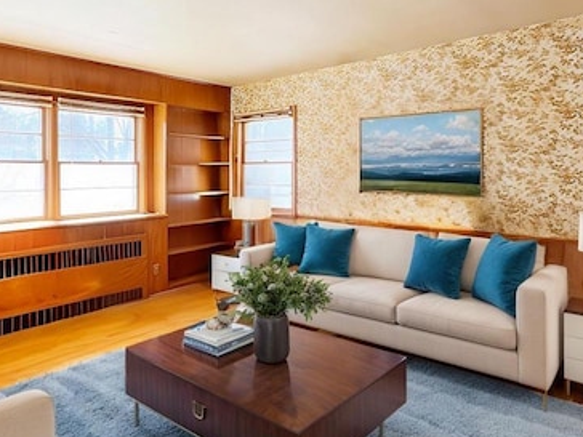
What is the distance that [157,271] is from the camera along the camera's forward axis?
199 inches

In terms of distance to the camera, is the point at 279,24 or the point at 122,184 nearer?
the point at 279,24

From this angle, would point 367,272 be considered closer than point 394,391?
No

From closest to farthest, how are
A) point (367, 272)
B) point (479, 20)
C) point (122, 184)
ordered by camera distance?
point (479, 20), point (367, 272), point (122, 184)

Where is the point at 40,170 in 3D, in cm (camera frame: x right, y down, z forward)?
(-241, -47, 431)

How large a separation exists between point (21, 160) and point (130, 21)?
1879 mm

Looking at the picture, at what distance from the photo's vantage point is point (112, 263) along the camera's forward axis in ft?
15.2

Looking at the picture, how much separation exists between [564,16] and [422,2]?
1.15 metres

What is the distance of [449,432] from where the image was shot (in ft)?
8.40

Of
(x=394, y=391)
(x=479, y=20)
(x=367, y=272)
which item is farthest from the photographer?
(x=367, y=272)

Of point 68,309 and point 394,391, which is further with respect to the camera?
point 68,309

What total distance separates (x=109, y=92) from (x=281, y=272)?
3.14 meters

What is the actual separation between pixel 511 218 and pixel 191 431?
2.84 m

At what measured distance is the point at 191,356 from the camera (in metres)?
2.48

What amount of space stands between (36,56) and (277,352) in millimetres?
3372

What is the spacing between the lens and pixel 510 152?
3681 millimetres

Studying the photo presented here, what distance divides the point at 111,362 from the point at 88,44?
8.36ft

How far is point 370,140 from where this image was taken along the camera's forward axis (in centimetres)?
445

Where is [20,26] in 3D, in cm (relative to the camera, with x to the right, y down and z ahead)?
(-202, -143, 325)

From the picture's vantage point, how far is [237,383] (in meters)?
2.19

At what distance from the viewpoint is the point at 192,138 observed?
18.1 ft

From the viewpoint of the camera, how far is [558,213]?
350 cm

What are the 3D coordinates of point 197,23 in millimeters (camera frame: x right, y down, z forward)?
(-688, -1435, 3244)
